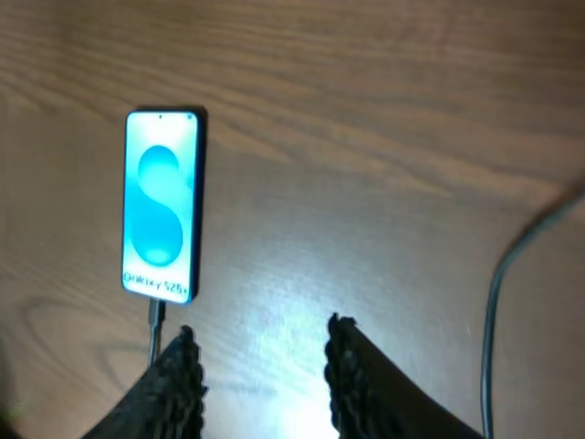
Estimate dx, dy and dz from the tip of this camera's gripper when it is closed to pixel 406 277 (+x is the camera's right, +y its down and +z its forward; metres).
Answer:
(0.085, 0.004, 0.178)

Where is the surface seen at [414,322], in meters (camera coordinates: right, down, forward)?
(0.081, 0.069, 0.273)

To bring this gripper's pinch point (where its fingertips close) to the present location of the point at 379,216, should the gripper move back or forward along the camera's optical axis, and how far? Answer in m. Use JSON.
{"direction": "forward", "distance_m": 0.180}

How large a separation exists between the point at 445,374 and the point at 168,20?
333 millimetres

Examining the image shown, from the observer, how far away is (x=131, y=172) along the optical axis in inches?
12.84

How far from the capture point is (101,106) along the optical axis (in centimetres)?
33.8

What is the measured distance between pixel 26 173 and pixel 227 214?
234mm

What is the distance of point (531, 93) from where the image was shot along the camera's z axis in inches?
9.51

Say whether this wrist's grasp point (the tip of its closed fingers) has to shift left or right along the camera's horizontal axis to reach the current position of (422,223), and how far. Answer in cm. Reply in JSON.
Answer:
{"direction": "right", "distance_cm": 9.3}

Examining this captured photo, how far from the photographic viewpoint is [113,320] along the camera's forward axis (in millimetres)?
358

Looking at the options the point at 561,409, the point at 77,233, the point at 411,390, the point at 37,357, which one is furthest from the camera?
the point at 37,357

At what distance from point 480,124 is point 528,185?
45mm

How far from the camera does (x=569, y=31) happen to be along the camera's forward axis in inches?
9.20

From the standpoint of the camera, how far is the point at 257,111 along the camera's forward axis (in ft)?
0.963

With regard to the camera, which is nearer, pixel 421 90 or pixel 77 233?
pixel 421 90

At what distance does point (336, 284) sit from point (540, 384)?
13.4cm

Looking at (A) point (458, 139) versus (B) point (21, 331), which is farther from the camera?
(B) point (21, 331)

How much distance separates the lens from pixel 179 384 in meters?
0.079

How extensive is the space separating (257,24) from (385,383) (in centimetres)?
28.0

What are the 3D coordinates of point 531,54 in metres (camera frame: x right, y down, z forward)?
(0.136, -0.095, 0.240)

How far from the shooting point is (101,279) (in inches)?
14.07

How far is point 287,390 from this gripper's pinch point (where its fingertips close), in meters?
0.235

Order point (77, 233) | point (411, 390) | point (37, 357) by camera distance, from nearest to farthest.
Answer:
point (411, 390)
point (77, 233)
point (37, 357)

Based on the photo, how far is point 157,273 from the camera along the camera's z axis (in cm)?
32.6

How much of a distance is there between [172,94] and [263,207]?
121 millimetres

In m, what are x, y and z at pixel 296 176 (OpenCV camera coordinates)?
(0.002, -0.031, 0.289)

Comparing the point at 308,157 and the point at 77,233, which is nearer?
the point at 308,157
